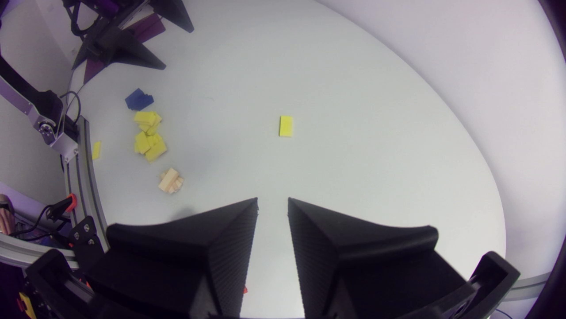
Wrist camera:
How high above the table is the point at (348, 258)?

~25.7 cm

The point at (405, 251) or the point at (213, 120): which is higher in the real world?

the point at (405, 251)

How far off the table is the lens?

~31.0 cm

